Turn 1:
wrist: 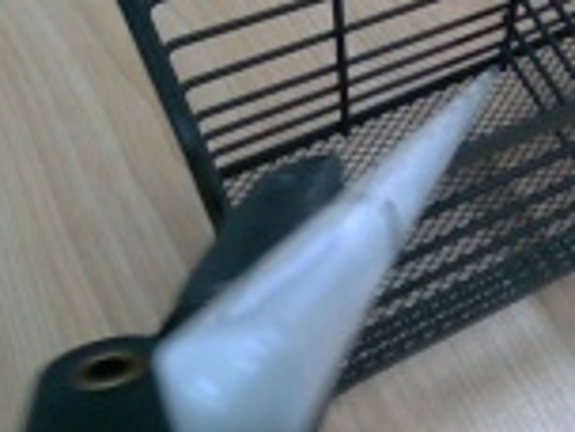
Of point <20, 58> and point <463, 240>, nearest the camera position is point <463, 240>.
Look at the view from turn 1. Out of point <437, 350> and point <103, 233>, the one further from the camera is point <103, 233>.
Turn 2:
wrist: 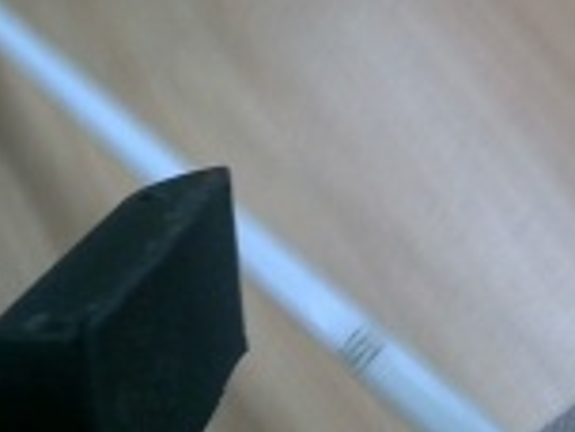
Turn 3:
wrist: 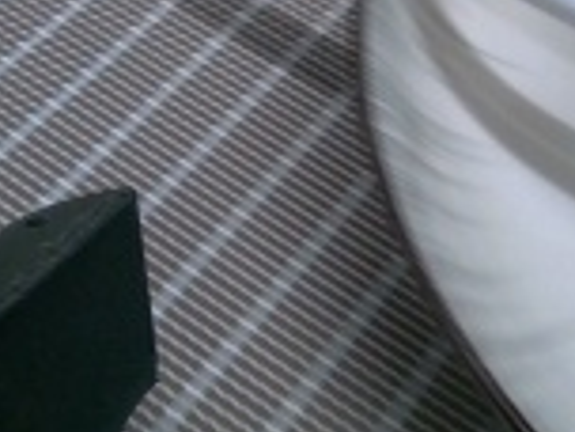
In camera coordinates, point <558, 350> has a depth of 11 cm.
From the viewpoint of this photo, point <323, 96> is 14 cm away.
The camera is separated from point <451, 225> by 11 cm.
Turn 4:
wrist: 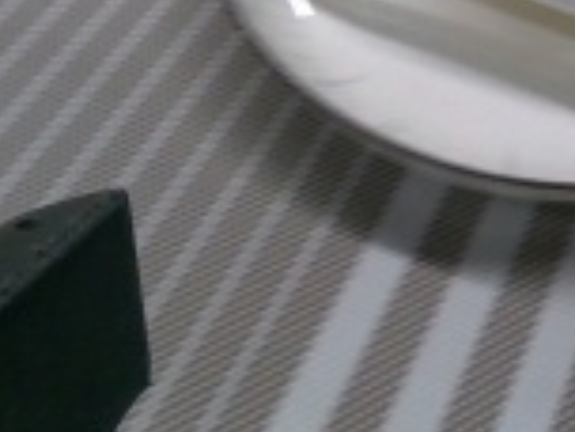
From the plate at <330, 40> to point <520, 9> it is 6 cm.
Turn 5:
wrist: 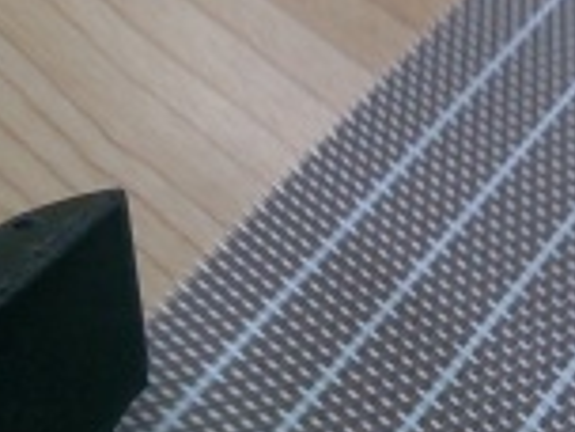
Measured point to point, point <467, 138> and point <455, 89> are 1 cm apart.
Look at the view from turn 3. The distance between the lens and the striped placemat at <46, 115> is 15 cm.
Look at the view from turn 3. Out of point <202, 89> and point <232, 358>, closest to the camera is point <232, 358>.
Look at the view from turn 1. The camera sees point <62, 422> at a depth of 7 cm.
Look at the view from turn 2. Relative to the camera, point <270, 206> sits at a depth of 22 cm.
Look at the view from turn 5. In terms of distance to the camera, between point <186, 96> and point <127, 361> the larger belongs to point <186, 96>.
